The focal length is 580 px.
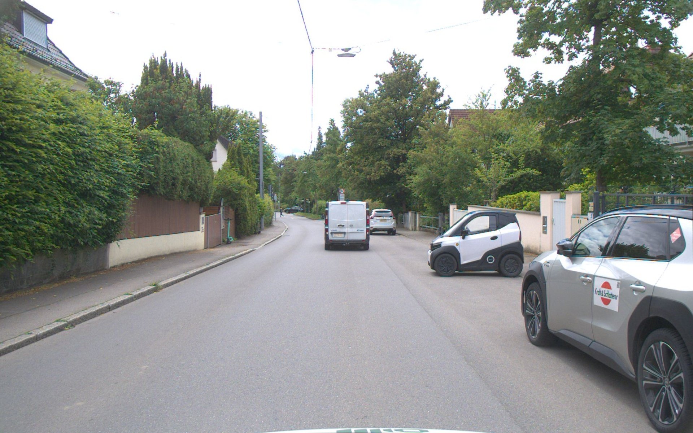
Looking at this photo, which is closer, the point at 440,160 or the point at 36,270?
the point at 36,270

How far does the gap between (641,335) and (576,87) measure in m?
14.6

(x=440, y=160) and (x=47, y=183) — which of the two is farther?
(x=440, y=160)

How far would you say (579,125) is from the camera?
18686 millimetres

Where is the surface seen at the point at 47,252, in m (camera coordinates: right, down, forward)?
(-5.09, 0.63, 9.73)

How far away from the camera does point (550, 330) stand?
22.0 feet

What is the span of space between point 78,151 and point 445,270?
8457 millimetres

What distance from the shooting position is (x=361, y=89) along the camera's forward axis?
2113 inches

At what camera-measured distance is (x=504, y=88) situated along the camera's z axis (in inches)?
759

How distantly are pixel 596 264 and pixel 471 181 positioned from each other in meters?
28.9

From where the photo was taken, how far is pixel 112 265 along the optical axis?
46.6ft

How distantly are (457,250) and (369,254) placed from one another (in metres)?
7.06

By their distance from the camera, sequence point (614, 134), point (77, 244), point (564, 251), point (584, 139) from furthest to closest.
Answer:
1. point (584, 139)
2. point (614, 134)
3. point (77, 244)
4. point (564, 251)

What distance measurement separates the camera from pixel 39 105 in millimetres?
9064

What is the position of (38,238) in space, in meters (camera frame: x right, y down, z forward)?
(-5.24, 0.41, 9.73)

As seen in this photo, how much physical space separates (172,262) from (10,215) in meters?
8.71

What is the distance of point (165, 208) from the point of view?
18532mm

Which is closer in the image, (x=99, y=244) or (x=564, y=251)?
(x=564, y=251)

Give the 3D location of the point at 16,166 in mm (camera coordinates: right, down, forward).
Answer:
(-5007, -660, 8704)

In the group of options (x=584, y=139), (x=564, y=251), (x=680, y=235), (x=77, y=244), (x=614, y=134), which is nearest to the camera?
(x=680, y=235)

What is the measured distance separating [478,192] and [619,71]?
16601 millimetres

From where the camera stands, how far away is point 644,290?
4.59m

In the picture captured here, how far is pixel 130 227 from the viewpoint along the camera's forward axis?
15508 mm
